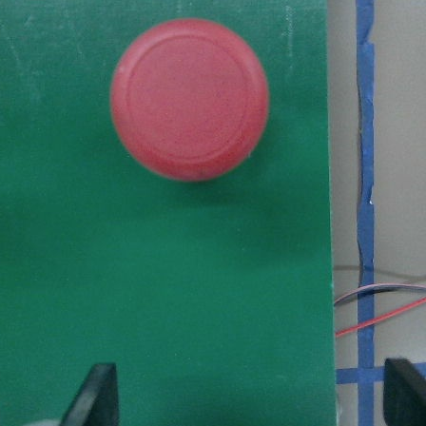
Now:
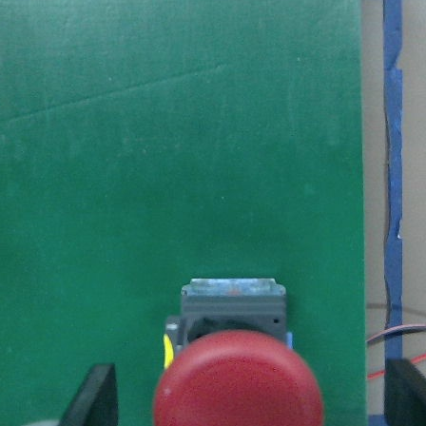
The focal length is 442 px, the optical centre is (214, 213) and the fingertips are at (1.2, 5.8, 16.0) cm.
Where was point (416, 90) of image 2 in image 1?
[387, 64]
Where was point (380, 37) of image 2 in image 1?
[353, 13]
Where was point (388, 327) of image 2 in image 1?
[360, 286]
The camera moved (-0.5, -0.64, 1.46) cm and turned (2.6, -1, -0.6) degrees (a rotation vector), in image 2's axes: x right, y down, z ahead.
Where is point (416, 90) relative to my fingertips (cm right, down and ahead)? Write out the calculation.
Match in image 1: (387, 64)
Lens distortion: small
Without the rotation = (387, 64) rotated by (-2.6, 1, 0.6) degrees = (395, 87)
Disparity in x = 395 − 416 = -21 px
Pixels from centre = 395 − 214 = 181 px
Depth = (focal length × move right − pixels from centre × move ahead) / disparity = (442 × (-0.5) − 181 × 1.46) / (-21) = (-221 − 264.26) / (-21) = -485.26 / (-21) = 23.1 cm
Right of the camera = (x − centre x) × depth / focal length = (416 − 214) × 23.1 / 442 = 10.6 cm
Down from the camera = (y − centre y) × depth / focal length = (90 − 213) × 23.1 / 442 = -6.4 cm
Offset = (right, down, depth) − fingertips = (10.6, -6.4, 23.1) − (1.2, 5.8, 16.0) = (9.4, -12.2, 7.1) cm
Between the fingers? no
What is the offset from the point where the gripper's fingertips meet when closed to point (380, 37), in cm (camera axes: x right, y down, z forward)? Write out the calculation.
Match in image 1: (353, 13)
Lens distortion: small
Without the rotation = (353, 13) rotated by (-2.6, 1, 0.6) degrees = (361, 37)
Disparity in x = 361 − 380 = -19 px
Pixels from centre = 361 − 214 = 147 px
Depth = (focal length × move right − pixels from centre × move ahead) / disparity = (442 × (-0.5) − 147 × 1.46) / (-19) = (-221 − 214.62) / (-19) = -435.62 / (-19) = 22.9 cm
Right of the camera = (x − centre x) × depth / focal length = (380 − 214) × 22.9 / 442 = 8.6 cm
Down from the camera = (y − centre y) × depth / focal length = (37 − 213) × 22.9 / 442 = -9.1 cm
Offset = (right, down, depth) − fingertips = (8.6, -9.1, 22.9) − (1.2, 5.8, 16.0) = (7.4, -14.9, 6.9) cm
Between the fingers? no
